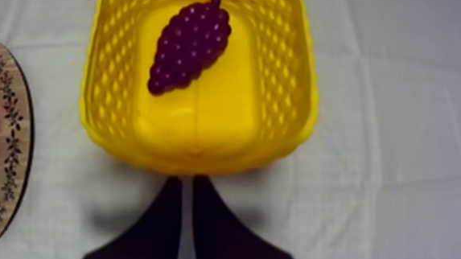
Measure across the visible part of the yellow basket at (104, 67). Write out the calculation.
Physical span ≈ 17.6 cm
Edges: (84, 68), (314, 68)
Span in pixels = 314 - 84 = 230 px
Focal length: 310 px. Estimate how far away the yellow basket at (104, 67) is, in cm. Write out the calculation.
Depth = focal length × physical span / span in pixels = 310 × 17.6 / 230 = 23.7 cm
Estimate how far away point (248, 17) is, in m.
0.349
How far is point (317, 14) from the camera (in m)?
0.374
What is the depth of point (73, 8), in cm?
35.6
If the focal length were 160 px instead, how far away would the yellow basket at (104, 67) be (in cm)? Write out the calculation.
Depth = focal length × physical span / span in pixels = 160 × 17.6 / 230 = 12.2 cm
